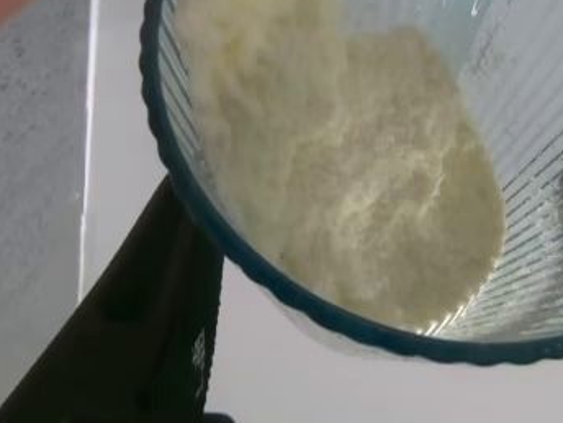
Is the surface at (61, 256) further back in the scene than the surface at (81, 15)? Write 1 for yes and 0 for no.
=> 1
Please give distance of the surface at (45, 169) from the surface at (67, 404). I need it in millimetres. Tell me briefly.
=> The distance is about 334 millimeters.
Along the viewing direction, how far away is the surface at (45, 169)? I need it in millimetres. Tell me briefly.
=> Around 374 millimeters.
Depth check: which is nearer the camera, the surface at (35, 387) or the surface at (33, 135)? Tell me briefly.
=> The surface at (35, 387).
